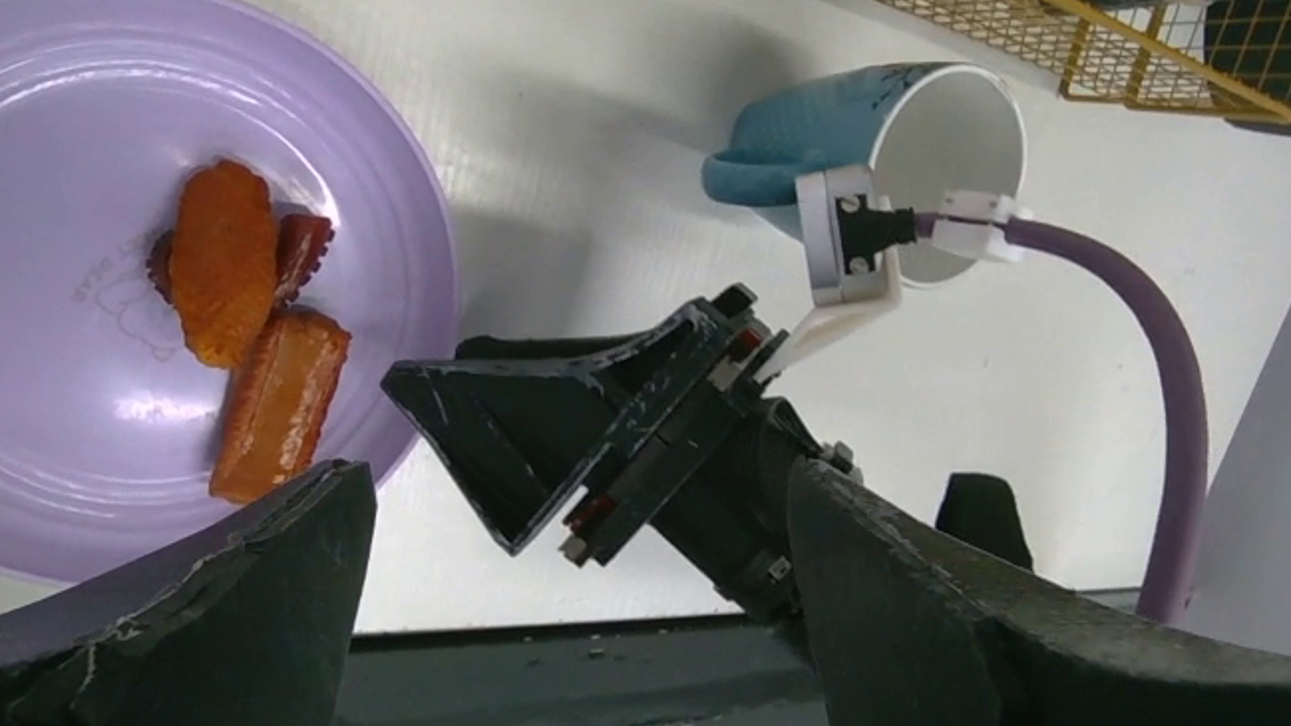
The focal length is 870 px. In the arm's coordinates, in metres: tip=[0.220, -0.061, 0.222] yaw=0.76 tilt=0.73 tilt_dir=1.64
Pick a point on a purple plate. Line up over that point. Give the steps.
Purple plate: at (2, 394)
Spot straight below the gripper: (319, 273)
Error right in the image ≈ -0.102 m
Error up in the image ≈ -0.034 m
Image right, in the arm's axes = (cos(yaw), sin(yaw)) = (cos(0.76), sin(0.76)) = (0.725, 0.689)
Image up, in the arm's axes = (-sin(yaw), cos(yaw)) = (-0.689, 0.725)
Move = error right * image right + error up * image up = -0.102 * (0.725, 0.689) + (-0.034) * (-0.689, 0.725) = (-0.051, -0.095) m
Goal = tip + move = (0.220, -0.061) + (-0.051, -0.095) = (0.169, -0.156) m
Distance to move = sqrt((-0.051)^2 + (-0.095)^2) = 0.108 m
Already lined up (within 0.02 m)? 0.108 >= 0.02, so no
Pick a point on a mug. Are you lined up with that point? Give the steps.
Mug: at (858, 110)
Spot straight below the gripper: (319, 273)
Error right in the image ≈ 0.182 m
Error up in the image ≈ 0.055 m
Image right, in the arm's axes = (cos(yaw), sin(yaw)) = (cos(0.76), sin(0.76)) = (0.725, 0.689)
Image up, in the arm's axes = (-sin(yaw), cos(yaw)) = (-0.689, 0.725)
Move = error right * image right + error up * image up = 0.182 * (0.725, 0.689) + 0.055 * (-0.689, 0.725) = (0.094, 0.165) m
Goal = tip + move = (0.220, -0.061) + (0.094, 0.165) = (0.314, 0.104) m
Distance to move = sqrt(0.094^2 + 0.165^2) = 0.190 m
Lined up (within 0.02 m)? 0.190 >= 0.02, so no
